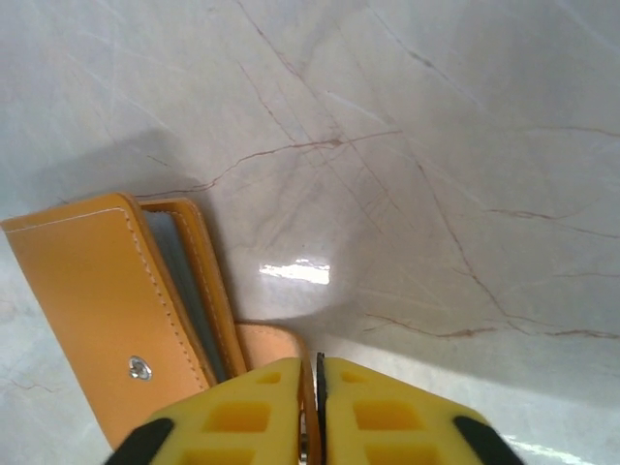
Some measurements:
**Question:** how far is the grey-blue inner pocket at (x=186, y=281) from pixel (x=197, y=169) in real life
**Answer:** 0.030 m

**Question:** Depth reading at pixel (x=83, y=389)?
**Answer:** 0.143 m

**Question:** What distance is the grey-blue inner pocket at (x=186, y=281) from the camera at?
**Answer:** 0.102 m

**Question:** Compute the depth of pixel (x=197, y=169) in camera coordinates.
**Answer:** 0.101 m

